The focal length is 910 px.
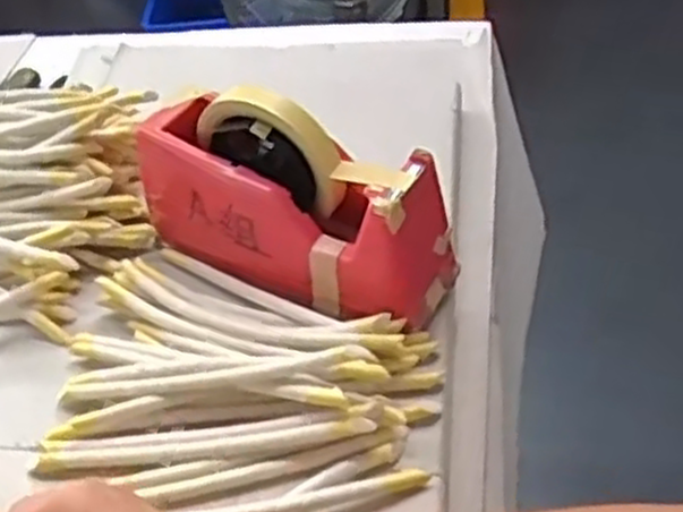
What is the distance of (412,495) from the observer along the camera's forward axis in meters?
0.465

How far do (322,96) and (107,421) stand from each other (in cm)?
40.6

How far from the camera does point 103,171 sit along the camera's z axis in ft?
2.006

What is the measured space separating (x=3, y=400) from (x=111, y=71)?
1.308 ft

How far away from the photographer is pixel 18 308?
0.563 meters

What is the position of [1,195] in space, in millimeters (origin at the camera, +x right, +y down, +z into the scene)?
(-231, -41, 604)

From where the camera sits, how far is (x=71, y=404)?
1.713ft

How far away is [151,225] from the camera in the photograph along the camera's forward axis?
612mm

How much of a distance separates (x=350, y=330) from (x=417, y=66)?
364mm

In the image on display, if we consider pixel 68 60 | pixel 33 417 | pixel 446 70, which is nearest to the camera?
pixel 33 417

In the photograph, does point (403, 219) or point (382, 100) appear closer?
point (403, 219)

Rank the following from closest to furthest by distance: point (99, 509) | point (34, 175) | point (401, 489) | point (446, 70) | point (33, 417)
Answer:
point (99, 509)
point (401, 489)
point (33, 417)
point (34, 175)
point (446, 70)

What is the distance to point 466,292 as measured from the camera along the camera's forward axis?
858 millimetres

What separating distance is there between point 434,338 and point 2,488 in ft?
0.829

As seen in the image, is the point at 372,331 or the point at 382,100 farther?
the point at 382,100

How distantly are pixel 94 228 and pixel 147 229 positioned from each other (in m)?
0.037

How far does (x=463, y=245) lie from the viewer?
0.810m

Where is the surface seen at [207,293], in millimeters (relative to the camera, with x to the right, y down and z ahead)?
(-84, 23, 567)

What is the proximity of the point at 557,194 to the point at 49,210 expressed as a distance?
1297mm

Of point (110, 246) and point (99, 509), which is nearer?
point (99, 509)

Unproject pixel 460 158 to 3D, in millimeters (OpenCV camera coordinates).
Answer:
(99, -83, 760)

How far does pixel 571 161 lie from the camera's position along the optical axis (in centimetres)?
171.6

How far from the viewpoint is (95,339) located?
0.544 meters
